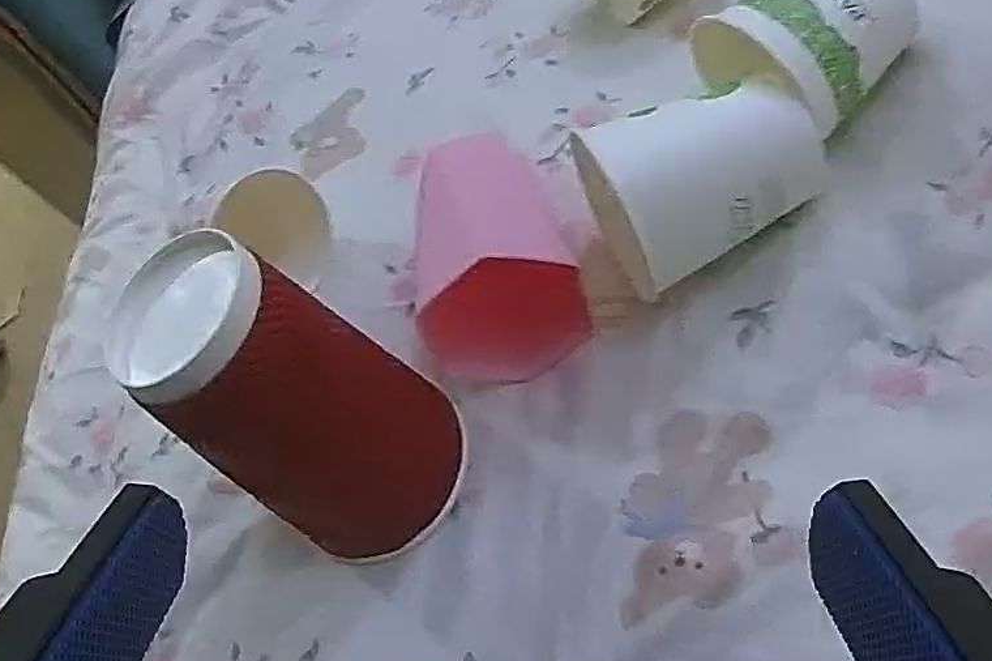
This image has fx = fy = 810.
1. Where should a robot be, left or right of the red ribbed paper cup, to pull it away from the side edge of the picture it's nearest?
right
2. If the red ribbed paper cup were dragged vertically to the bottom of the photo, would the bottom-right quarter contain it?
no
